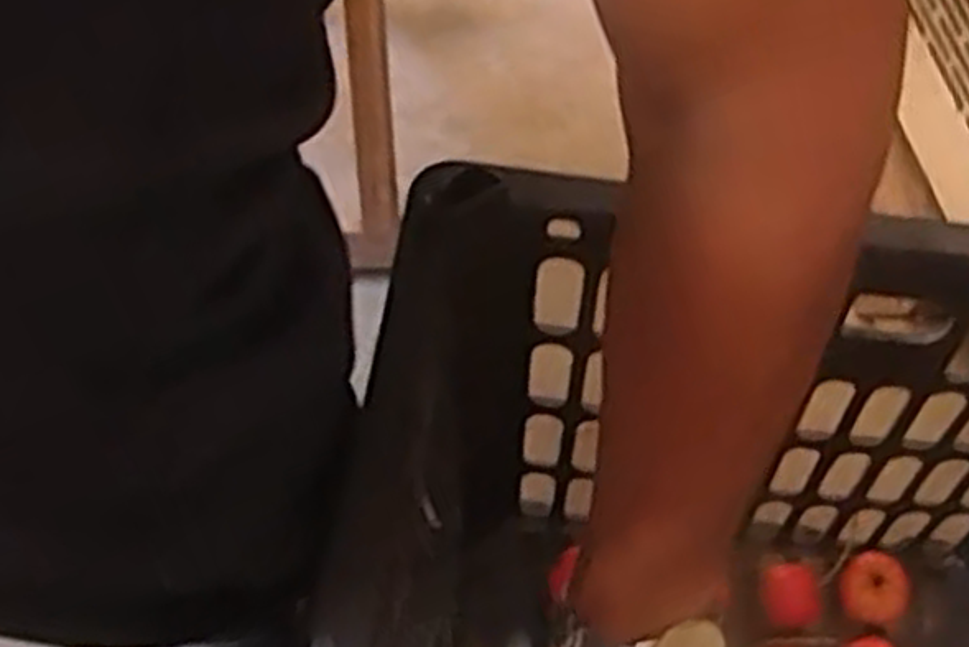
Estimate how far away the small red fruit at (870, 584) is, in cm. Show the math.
Edges: (874, 550), (874, 628)
Physical size ~ 4.0 cm
Size in pixels = 628 - 550 = 78 px
Focal length ~ 1170 px
Depth = focal length * physical size / size in pixels = 1170 * 4.0 / 78 = 60.0 cm
